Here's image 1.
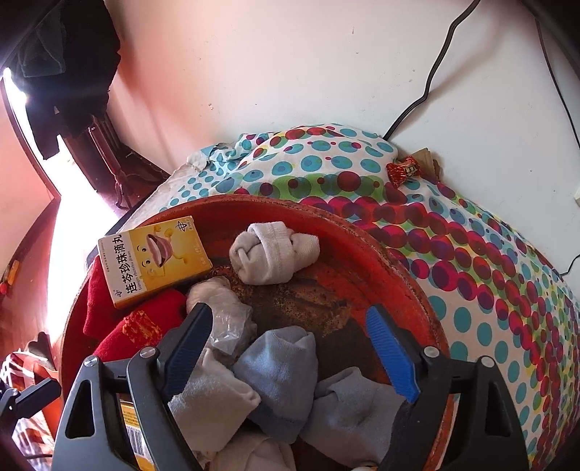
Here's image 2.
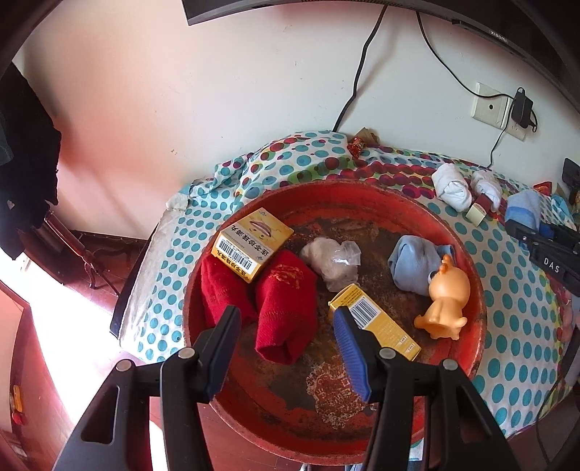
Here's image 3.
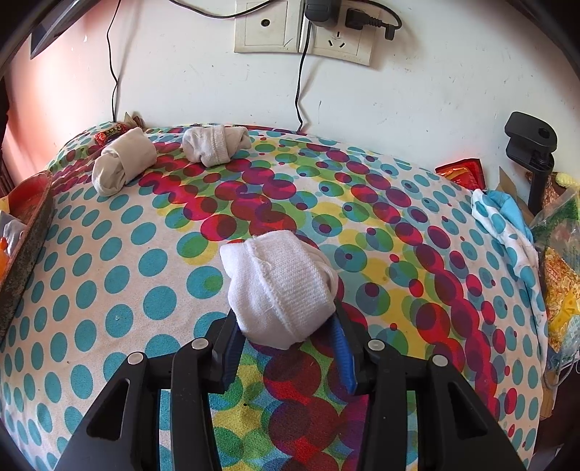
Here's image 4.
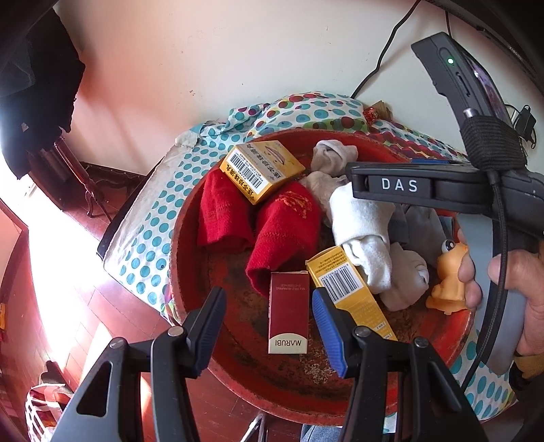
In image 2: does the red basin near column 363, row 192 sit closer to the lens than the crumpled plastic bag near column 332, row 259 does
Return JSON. {"result": false}
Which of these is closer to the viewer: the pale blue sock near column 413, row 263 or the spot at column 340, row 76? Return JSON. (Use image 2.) {"result": "pale blue sock near column 413, row 263"}
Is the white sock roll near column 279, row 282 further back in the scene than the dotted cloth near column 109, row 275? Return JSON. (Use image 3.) {"result": false}
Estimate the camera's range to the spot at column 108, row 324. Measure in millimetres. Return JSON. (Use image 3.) {"result_mm": 103}
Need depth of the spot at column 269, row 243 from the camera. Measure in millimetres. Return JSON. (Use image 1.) {"result_mm": 159}
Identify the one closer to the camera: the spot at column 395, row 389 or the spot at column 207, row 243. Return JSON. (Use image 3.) {"result": "spot at column 395, row 389"}
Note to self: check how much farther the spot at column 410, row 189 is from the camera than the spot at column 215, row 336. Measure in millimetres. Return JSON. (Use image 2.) {"result_mm": 223}
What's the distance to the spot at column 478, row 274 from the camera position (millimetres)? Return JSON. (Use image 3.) {"result_mm": 149}
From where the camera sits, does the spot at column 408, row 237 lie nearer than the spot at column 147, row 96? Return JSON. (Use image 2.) {"result": true}
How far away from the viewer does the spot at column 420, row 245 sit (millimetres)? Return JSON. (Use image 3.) {"result_mm": 164}
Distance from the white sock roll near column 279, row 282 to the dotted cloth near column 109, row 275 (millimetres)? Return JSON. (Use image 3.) {"result_mm": 136}
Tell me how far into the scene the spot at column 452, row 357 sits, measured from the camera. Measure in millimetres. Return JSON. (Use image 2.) {"result_mm": 163}
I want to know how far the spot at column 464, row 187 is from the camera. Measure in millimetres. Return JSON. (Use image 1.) {"result_mm": 229}
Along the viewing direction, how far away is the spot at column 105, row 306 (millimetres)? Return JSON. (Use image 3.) {"result_mm": 111}
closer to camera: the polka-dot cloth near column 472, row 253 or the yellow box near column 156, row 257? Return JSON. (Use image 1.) {"result": "yellow box"}
